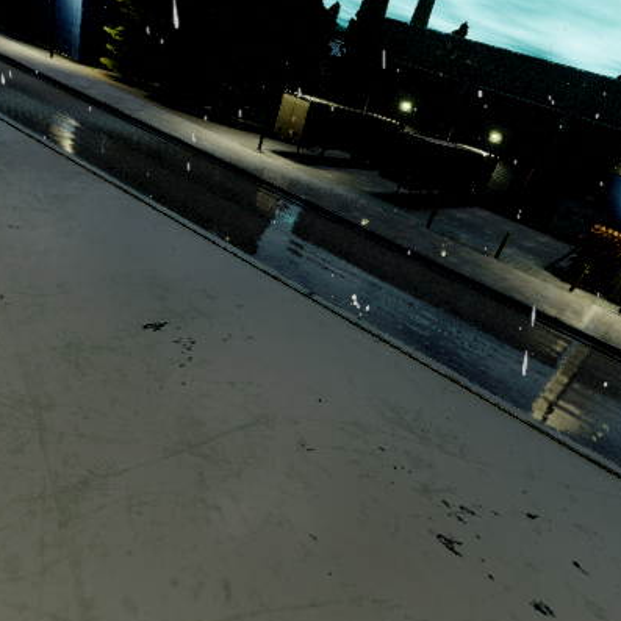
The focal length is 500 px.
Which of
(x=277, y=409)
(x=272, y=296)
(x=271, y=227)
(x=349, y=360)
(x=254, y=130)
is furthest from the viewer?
(x=254, y=130)

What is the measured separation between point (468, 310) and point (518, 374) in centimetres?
408

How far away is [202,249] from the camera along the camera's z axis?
6.81 ft

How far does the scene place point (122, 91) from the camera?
125 ft

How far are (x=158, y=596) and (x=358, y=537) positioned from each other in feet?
1.32

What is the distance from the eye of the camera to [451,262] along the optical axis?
2171cm

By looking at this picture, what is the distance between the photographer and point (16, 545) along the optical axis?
0.70m

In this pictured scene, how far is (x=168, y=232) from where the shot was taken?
2.13 m

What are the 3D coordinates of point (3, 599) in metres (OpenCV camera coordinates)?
(-0.42, 0.40, 0.62)

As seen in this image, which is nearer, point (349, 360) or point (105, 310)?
point (105, 310)

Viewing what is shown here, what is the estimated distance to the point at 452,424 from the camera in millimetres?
1441

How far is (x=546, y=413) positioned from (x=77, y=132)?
72.1 ft

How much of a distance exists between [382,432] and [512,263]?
27.0 meters

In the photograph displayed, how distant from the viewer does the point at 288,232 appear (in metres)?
19.2

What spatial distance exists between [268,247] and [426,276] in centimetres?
647

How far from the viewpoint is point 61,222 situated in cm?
187

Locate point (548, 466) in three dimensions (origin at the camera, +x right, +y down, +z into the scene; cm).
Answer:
(66, 44, 140)

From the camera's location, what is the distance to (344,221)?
22.8m

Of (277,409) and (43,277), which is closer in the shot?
(277,409)

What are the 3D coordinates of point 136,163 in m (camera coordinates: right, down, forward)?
(-7.21, -5.91, 21.31)

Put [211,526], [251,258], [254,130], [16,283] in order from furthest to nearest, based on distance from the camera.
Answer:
[254,130]
[251,258]
[16,283]
[211,526]

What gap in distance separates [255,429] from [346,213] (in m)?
23.2
